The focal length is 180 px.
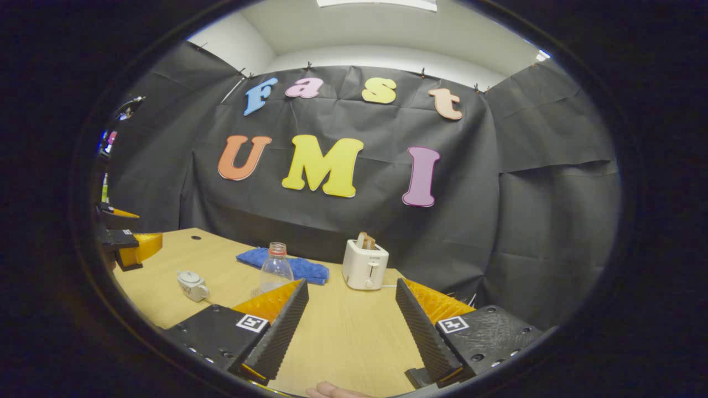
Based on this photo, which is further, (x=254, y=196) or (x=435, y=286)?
(x=254, y=196)

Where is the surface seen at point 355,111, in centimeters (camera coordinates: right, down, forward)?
(-0.1, -56.0, 84.4)

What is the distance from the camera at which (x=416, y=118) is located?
797mm

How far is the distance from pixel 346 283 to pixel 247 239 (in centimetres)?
60.1

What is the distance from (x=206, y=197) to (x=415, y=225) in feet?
4.004

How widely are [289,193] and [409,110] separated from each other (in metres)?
0.797

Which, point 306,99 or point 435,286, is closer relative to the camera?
point 435,286

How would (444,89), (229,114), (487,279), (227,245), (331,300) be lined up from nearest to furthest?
(331,300), (487,279), (227,245), (444,89), (229,114)

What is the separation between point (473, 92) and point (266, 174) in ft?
4.460

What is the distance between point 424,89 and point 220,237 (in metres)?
1.520

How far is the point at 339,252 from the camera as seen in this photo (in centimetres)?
80.8

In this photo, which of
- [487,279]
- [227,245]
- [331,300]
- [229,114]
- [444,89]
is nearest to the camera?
[331,300]

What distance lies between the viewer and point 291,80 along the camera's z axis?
0.904m

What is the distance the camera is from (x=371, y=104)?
33.06 inches

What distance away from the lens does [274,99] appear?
892 mm

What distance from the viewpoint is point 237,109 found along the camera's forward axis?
90.9 cm

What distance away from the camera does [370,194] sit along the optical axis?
0.792m

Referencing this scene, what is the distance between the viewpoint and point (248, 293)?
0.364 metres

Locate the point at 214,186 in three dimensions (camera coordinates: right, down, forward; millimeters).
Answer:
(-860, -121, 833)

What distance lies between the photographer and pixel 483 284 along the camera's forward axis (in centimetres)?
60.0

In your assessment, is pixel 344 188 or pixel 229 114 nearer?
pixel 344 188

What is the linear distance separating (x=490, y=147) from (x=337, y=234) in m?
0.914

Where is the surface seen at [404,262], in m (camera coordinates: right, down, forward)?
(0.233, 0.325, 0.807)
